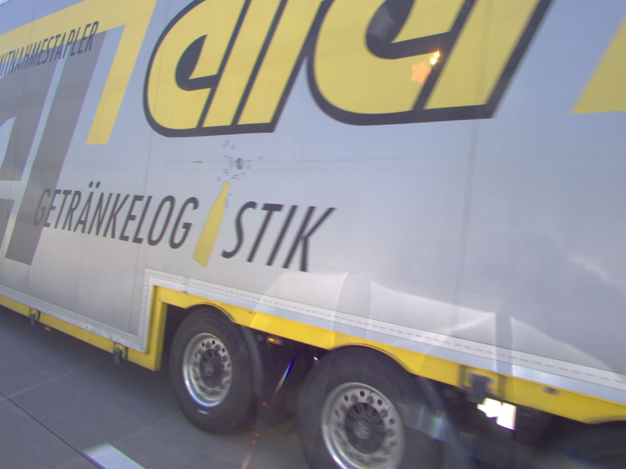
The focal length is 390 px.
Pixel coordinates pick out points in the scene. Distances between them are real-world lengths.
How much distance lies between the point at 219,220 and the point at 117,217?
4.24ft

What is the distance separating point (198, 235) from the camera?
2926 mm

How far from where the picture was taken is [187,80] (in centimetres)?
315

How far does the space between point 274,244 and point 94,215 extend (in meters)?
2.24

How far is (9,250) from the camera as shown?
4717mm

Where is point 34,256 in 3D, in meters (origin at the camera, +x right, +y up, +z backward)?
(-3.01, -0.23, -4.39)

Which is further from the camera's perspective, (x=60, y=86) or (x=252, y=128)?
(x=60, y=86)

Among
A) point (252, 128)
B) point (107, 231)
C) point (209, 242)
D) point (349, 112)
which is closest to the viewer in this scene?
point (349, 112)

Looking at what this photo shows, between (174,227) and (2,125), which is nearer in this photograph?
(174,227)

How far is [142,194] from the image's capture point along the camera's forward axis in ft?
11.0

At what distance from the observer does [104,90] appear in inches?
150

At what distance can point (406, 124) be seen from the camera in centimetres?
206

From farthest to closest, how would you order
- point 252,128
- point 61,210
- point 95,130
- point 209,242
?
point 61,210 > point 95,130 > point 209,242 > point 252,128

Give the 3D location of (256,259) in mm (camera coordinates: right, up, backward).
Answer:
(-376, -164, -2624)

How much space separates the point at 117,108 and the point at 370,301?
3.01 meters

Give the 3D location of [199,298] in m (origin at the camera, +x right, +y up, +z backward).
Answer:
(-0.82, -0.45, -2.86)

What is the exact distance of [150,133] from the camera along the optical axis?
3353mm

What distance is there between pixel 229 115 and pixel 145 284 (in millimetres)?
1498

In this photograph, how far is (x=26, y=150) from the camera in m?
4.63

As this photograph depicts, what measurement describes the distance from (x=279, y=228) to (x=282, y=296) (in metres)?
0.42

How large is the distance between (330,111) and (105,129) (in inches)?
98.2

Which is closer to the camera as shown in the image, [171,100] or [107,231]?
[171,100]

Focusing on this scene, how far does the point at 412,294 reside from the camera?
1.97 metres
